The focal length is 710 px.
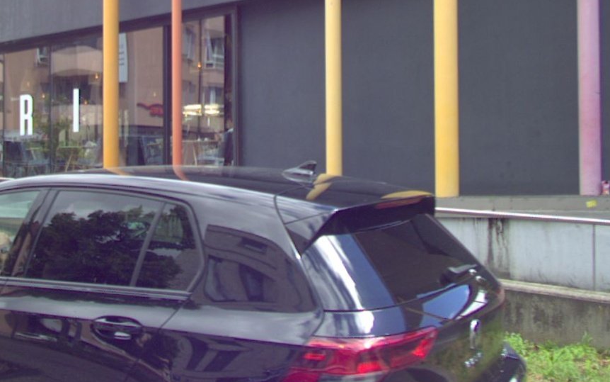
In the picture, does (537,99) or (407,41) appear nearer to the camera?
(537,99)

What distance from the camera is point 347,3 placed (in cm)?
1085

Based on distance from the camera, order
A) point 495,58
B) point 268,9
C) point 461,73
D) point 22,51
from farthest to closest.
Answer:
point 22,51 → point 268,9 → point 495,58 → point 461,73

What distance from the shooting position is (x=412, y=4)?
10562mm

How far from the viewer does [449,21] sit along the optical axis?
30.1 ft

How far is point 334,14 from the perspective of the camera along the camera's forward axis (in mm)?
10231

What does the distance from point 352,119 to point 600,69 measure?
3.34 metres

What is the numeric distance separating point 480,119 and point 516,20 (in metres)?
1.34

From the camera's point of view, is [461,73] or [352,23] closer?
[461,73]

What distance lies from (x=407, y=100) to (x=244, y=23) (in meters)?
3.09

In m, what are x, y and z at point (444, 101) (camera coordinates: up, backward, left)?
(1.08, -9.20, -1.68)

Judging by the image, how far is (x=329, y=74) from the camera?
10272 millimetres

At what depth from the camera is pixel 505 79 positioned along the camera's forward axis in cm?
1002

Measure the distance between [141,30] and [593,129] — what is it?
7.64m

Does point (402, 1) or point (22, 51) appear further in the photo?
point (22, 51)

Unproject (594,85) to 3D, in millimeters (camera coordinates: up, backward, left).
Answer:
(1211, -9006, -3305)

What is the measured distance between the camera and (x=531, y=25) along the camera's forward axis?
9863mm

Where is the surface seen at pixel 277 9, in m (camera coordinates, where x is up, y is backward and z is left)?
(2.90, -11.63, 0.48)

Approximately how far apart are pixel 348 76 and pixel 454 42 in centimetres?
210

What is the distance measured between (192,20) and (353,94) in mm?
3318

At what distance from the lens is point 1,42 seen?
45.9 ft

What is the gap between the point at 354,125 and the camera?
11.0 metres

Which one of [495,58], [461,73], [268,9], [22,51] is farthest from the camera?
[22,51]
